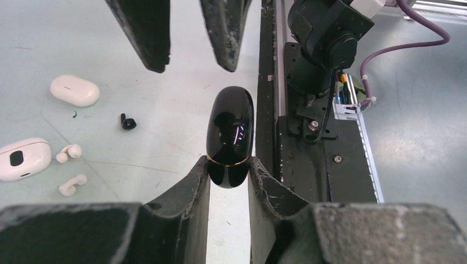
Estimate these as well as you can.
Tell me if the closed white case located at (74, 89) would slide into a 1 inch opening without touching the sides. (Y/N) N.
which one closer to camera, the glossy black charging case located at (230, 129) or the open white case located at (22, 158)? Tell me briefly. The glossy black charging case, it seems.
Say the depth of the black earbud located at (128, 122). A rough figure will do. Tell me briefly. I'd estimate 12 inches.
